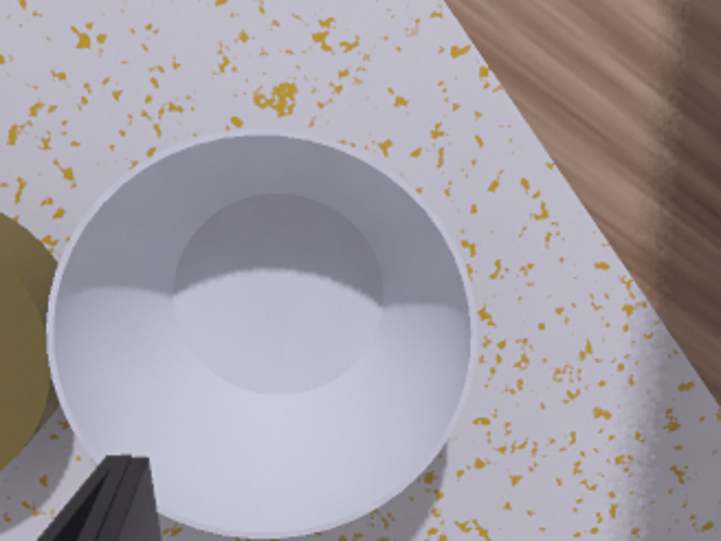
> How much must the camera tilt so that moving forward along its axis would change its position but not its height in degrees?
75°
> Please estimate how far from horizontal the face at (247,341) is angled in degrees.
0°
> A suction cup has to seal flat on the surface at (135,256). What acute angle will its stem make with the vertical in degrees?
58°
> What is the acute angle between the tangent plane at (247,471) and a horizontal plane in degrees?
62°
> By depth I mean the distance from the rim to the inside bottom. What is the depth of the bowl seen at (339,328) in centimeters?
3.0 cm
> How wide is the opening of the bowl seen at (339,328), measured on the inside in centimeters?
7.9 cm
